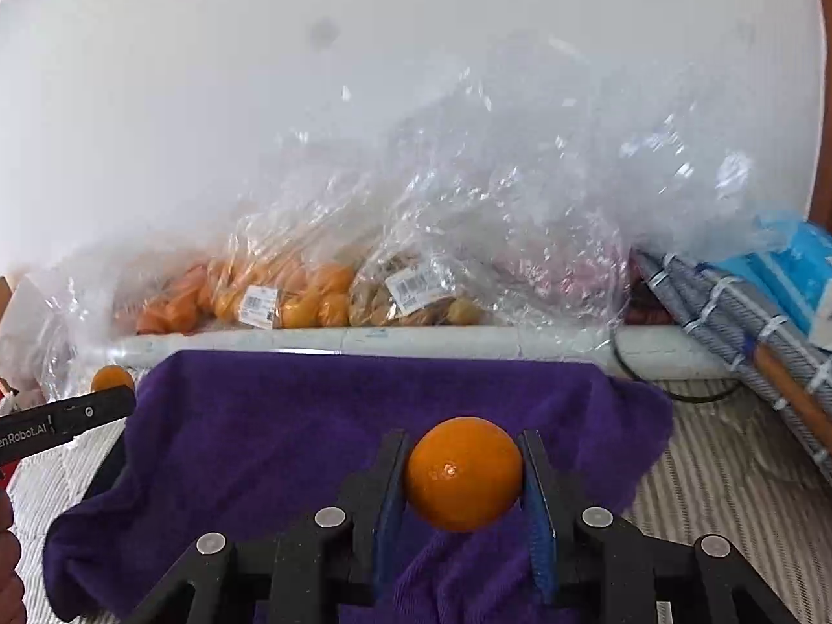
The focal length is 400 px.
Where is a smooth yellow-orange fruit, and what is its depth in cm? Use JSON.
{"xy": [464, 473], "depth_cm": 9.7}
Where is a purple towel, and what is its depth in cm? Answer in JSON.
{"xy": [237, 444], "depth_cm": 23.8}
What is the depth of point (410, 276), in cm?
30.7
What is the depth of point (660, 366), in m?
0.240
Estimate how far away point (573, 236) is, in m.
0.246
